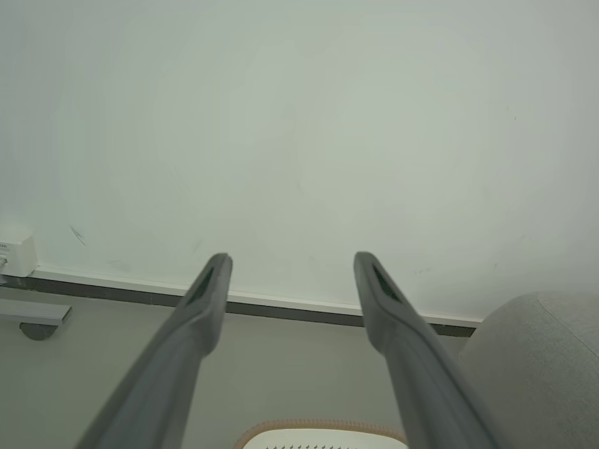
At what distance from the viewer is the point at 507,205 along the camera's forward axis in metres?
0.733

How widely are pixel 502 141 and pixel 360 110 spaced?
320mm

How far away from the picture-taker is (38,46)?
0.497 m

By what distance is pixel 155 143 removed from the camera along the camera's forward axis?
0.590 meters

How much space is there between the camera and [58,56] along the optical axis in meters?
0.507

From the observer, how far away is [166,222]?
0.665m

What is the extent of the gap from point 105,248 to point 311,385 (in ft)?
1.854

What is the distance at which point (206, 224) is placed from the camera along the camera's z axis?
2.223ft

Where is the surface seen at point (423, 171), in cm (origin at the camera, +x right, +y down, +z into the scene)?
(26.9, -11.4, 67.4)

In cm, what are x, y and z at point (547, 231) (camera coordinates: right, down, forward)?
(62.8, 1.8, 77.9)

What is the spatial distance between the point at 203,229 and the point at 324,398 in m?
0.457

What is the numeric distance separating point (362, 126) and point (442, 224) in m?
0.315

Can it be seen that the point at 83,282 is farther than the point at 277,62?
Yes

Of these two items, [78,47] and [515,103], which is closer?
[78,47]

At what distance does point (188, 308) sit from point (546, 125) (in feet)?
2.719

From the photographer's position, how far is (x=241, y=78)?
0.557 m

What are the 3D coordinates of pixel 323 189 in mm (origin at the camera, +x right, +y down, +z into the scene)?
(52, -75, 669)

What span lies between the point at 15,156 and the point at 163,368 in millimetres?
758

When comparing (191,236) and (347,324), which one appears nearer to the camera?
(191,236)

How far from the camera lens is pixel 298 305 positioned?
795 millimetres

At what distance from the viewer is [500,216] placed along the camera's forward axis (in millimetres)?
745
